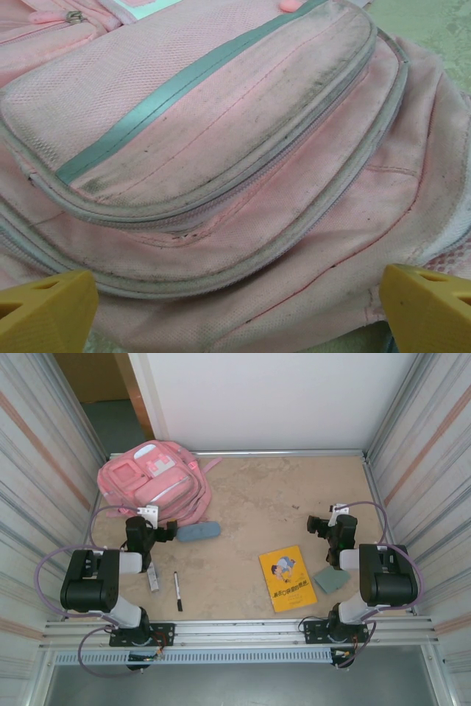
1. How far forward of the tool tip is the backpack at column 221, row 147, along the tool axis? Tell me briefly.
Around 4.9 cm forward.
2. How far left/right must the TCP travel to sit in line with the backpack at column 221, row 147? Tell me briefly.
My estimate is 0.8 cm left.
